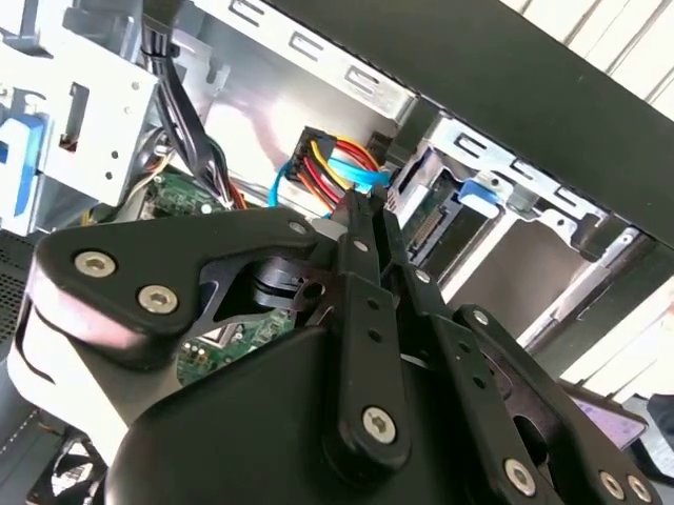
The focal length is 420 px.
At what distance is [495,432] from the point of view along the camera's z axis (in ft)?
0.238

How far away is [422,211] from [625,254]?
0.086m

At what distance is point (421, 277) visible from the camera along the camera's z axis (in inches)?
5.19

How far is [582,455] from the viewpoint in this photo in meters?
0.083

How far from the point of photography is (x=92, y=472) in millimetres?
344

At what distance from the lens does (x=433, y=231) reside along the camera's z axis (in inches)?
7.50

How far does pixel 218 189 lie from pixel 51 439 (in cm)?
27.0

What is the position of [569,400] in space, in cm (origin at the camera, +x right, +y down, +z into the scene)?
(5.6, 3.6, 9.9)

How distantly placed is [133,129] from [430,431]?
154mm

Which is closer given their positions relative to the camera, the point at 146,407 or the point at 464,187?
the point at 146,407

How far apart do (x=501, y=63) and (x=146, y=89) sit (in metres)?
0.128

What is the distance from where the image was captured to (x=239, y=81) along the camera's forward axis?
30.9 cm

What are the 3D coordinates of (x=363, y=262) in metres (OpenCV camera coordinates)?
(0.008, 0.003, 0.115)

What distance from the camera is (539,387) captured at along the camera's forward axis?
9.9 cm

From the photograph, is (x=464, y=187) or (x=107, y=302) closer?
(x=107, y=302)

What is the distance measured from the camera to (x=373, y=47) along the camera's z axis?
139 millimetres

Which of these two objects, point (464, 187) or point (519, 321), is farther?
point (519, 321)
